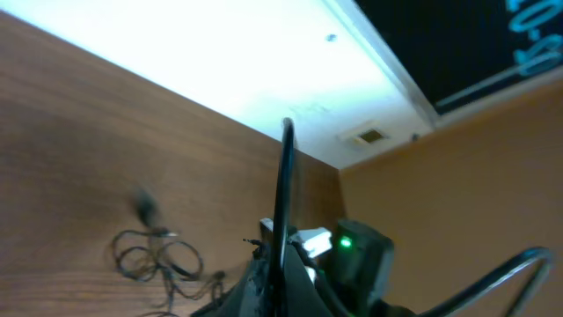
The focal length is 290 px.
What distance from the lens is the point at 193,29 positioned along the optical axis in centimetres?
50.4

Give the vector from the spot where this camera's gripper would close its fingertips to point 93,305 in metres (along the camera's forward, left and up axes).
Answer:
(0.297, 0.261, -0.169)

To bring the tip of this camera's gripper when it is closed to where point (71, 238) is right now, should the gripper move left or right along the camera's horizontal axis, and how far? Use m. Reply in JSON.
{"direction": "left", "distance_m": 0.297}

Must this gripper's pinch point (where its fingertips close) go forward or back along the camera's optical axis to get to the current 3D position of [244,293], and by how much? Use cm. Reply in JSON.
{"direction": "back", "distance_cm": 3.2}

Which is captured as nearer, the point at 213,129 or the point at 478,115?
the point at 213,129

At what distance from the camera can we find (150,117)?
56.9 centimetres

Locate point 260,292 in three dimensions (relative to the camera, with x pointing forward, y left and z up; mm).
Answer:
(64, 5, -30)

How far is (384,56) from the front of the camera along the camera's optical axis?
63.0cm

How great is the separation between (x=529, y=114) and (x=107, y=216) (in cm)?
102.5

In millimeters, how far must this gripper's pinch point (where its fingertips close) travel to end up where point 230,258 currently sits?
537

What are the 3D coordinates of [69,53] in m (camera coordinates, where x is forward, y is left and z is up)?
(0.492, 0.370, 0.184)

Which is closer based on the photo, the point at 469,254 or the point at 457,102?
the point at 469,254

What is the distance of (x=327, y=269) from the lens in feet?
1.072

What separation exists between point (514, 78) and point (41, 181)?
1083mm

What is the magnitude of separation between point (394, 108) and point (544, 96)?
0.397m

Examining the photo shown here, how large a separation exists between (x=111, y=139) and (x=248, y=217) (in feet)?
1.089

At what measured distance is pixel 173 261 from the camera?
501 mm

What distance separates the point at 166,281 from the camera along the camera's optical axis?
47.9 centimetres

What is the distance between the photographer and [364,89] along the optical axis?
69.8 centimetres

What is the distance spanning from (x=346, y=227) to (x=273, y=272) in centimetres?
26.5

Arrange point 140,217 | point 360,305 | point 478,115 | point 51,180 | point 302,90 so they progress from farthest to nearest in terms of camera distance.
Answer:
1. point 478,115
2. point 302,90
3. point 140,217
4. point 51,180
5. point 360,305

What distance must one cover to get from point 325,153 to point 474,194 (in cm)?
45.6

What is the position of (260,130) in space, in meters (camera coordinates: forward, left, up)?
(0.823, 0.061, 0.081)

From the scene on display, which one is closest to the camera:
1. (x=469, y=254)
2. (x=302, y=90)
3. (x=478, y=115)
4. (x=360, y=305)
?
(x=360, y=305)

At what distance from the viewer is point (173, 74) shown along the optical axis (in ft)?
1.950

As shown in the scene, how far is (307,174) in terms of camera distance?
3.092ft
